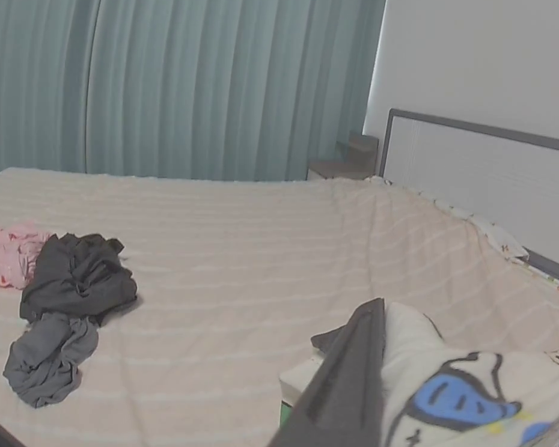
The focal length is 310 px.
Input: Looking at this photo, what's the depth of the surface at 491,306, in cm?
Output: 64.9 centimeters
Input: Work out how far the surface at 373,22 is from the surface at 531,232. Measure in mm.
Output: 1654 millimeters
